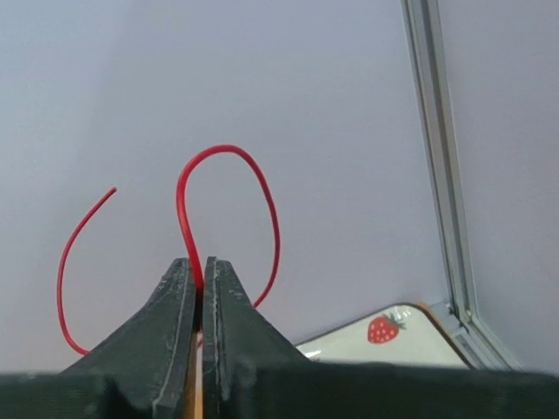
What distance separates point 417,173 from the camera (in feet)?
2.739

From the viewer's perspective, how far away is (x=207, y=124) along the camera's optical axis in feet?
2.305

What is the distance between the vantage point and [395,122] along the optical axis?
78.0 cm

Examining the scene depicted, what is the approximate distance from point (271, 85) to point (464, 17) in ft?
0.726

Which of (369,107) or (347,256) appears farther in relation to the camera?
(347,256)

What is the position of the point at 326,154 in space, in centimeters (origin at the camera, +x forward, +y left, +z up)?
(77.5, -5.9, 7.2)

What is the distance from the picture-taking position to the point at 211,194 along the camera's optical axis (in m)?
0.756

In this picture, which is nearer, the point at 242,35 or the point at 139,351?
the point at 139,351

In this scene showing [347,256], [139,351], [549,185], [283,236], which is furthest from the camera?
[347,256]

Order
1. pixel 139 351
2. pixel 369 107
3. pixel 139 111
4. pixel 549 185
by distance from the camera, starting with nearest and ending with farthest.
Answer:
pixel 139 351 → pixel 549 185 → pixel 139 111 → pixel 369 107

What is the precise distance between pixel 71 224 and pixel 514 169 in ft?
1.745

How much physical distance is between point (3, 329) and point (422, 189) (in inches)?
24.86

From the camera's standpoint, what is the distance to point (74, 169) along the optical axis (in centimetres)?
67.9

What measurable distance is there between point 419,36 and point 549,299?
13.60 inches

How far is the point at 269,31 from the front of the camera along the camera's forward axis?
2.185 ft

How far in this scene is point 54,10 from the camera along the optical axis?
1.904ft

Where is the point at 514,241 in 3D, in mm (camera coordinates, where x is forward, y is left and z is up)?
(745, -282, -40)

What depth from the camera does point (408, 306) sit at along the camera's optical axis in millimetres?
954

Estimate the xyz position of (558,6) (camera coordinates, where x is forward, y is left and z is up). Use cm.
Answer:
(50.8, -22.8, 16.8)

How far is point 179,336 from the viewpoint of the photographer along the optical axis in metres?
0.093

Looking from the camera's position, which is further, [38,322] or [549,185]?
[38,322]

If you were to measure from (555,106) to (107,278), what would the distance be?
1.864 ft

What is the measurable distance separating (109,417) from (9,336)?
0.849m
